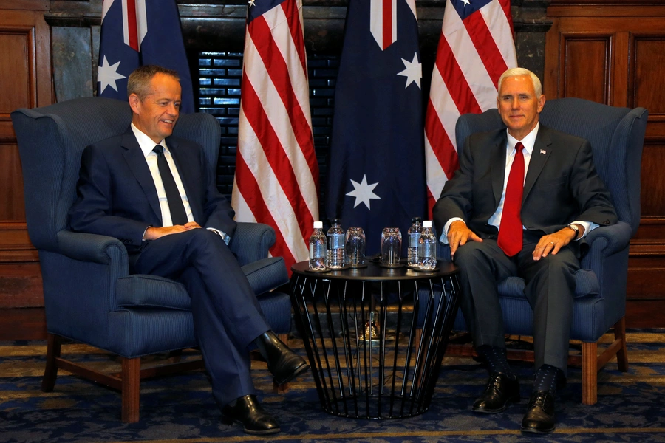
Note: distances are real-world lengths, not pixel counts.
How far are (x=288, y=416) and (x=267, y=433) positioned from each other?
7.9 inches

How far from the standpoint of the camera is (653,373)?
10.3ft

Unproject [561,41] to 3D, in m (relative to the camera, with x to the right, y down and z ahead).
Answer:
(1.37, -1.08, 4.48)

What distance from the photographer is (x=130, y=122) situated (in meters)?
3.18

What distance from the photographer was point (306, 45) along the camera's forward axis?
445 centimetres

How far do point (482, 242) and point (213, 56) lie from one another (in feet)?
8.27

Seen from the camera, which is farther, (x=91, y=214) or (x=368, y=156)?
(x=368, y=156)

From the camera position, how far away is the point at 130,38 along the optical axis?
3812 millimetres

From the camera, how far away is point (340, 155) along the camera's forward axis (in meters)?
3.89

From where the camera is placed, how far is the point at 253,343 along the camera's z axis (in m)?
2.49

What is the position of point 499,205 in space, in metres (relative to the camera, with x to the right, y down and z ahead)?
(0.69, -0.07, 3.10)

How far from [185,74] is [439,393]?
207 centimetres

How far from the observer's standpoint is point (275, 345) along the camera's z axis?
2449 millimetres

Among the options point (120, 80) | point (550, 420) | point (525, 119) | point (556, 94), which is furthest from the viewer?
point (556, 94)

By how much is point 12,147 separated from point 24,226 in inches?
18.5

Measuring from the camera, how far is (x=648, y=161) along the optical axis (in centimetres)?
463

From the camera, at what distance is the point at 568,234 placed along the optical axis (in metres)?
2.78

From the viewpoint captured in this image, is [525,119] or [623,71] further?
[623,71]

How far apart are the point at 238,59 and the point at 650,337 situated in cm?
288

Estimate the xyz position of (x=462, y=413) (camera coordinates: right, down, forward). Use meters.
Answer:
(0.45, 0.67, 2.60)

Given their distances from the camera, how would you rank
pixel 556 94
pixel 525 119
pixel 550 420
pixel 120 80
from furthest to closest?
pixel 556 94 → pixel 120 80 → pixel 525 119 → pixel 550 420

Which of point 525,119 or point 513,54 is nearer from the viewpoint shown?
point 525,119

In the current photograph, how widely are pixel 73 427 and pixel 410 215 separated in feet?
6.68
